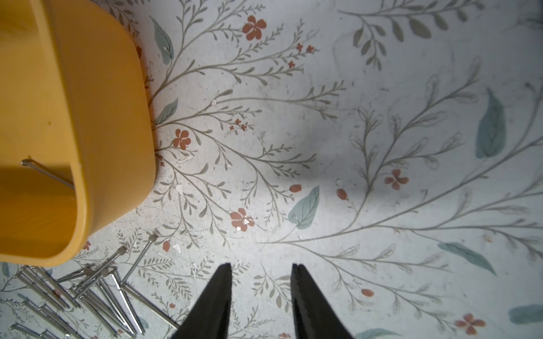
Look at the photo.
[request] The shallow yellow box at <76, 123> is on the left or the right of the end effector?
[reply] Left
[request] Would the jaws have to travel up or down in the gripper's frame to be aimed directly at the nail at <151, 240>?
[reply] Down
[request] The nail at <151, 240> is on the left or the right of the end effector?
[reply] Left
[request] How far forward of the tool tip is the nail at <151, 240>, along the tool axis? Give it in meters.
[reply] About 0.067 m
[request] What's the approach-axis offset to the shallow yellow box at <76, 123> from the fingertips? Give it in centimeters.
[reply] About 2.4 cm
